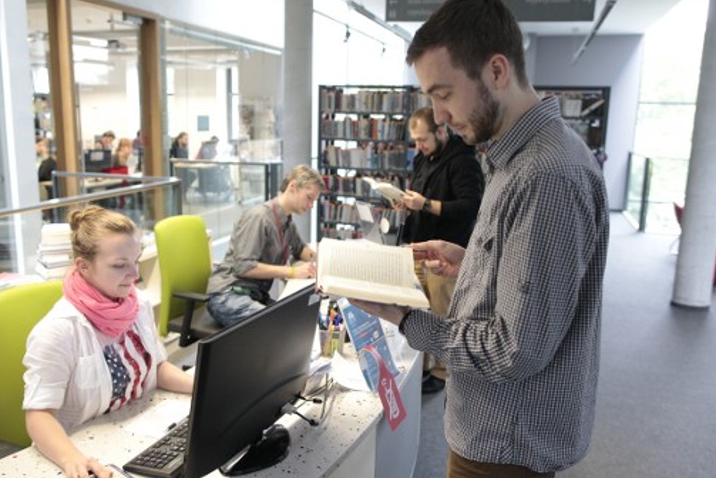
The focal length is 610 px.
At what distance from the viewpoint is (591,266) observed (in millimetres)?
1233

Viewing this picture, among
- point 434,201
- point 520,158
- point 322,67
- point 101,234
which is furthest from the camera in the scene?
point 322,67

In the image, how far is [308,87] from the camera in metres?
6.71

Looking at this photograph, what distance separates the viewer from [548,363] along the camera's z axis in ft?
4.12

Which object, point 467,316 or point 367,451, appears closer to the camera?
point 467,316

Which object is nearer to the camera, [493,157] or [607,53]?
[493,157]

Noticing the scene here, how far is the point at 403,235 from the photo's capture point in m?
4.16

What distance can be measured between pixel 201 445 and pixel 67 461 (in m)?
0.46

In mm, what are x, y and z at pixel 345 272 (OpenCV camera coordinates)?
(-31, 79, 1449)

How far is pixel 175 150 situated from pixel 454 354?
7266mm

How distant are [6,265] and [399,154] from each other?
406 cm

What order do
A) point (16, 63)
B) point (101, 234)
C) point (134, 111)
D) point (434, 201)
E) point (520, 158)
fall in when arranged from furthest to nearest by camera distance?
point (134, 111) > point (16, 63) > point (434, 201) > point (101, 234) > point (520, 158)

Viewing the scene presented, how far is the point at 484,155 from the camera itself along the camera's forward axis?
4.65 ft

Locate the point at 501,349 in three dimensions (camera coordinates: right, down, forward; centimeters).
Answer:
(27, 21, 117)

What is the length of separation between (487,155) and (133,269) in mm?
1191

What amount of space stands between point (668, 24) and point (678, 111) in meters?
1.71

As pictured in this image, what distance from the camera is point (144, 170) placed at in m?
7.47

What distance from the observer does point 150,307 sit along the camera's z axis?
84.2 inches

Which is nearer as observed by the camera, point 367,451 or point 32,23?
point 367,451

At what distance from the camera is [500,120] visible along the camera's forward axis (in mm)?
1280

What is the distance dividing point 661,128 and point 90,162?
1102cm

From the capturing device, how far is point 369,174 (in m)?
7.03

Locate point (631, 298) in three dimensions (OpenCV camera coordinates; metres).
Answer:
(2.88, 0.62, 6.54)
